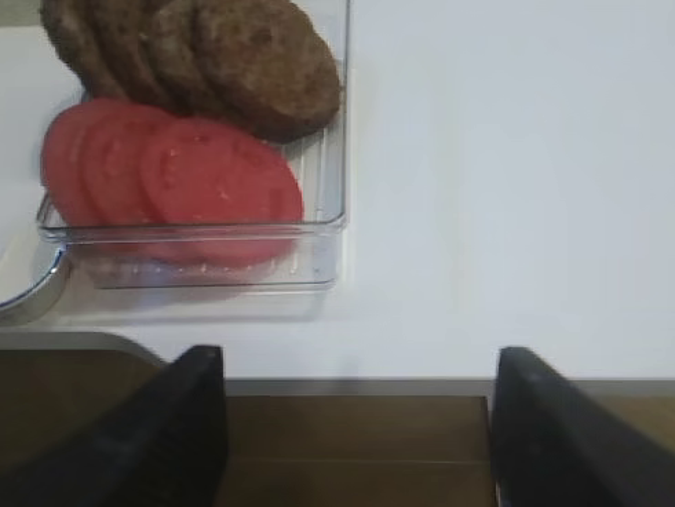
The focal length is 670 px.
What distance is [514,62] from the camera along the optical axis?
420 millimetres

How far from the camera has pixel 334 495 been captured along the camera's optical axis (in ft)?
3.409

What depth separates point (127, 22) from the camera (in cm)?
34.2

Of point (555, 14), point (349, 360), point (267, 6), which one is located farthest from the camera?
point (555, 14)

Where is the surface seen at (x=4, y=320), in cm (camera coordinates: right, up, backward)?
(-15.0, -3.0, -31.2)

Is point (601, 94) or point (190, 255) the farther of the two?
point (601, 94)

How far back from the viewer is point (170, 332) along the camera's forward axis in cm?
31.5

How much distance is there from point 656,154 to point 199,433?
1.104 ft

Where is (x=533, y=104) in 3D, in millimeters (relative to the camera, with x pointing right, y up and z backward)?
(116, 89, -397)

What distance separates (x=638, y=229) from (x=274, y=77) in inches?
8.06

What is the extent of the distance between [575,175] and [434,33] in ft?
0.477

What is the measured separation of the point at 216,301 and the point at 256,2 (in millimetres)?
172

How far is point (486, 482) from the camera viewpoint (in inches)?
40.78

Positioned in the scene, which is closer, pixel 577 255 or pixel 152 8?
pixel 577 255

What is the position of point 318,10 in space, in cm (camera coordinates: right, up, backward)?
(-1.1, 15.1, -42.2)

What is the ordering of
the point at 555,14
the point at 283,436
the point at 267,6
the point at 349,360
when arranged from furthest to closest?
the point at 283,436
the point at 555,14
the point at 267,6
the point at 349,360

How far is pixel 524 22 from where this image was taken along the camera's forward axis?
44.3cm

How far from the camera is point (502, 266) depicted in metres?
0.328

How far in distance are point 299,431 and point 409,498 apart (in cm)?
20.6

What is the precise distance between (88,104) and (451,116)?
0.646ft

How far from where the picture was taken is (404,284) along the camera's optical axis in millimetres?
325

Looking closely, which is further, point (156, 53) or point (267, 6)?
point (267, 6)

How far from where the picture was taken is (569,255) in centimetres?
33.0
